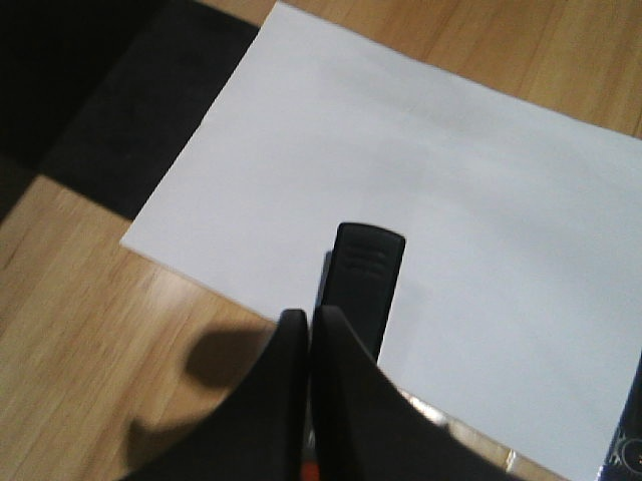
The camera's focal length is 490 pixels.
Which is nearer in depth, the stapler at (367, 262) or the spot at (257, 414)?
The spot at (257, 414).
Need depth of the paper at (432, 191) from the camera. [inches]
It's about 12.8in away.
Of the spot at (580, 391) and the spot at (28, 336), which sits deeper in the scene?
Probably the spot at (28, 336).
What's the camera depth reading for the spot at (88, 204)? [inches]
13.8in.
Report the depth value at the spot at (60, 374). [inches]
Depth: 12.4in.
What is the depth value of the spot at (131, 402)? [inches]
It's 12.0in away.
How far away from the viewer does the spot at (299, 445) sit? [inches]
Estimated at 2.7in.
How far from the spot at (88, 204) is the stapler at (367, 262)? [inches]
I'd say 8.6in.
